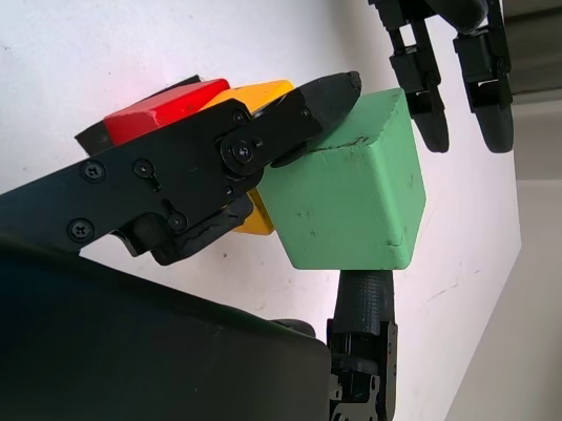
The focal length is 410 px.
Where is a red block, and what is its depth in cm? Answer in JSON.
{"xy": [166, 108], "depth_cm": 19.0}
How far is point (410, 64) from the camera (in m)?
0.269
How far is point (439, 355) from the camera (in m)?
0.634
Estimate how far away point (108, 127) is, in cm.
21.5
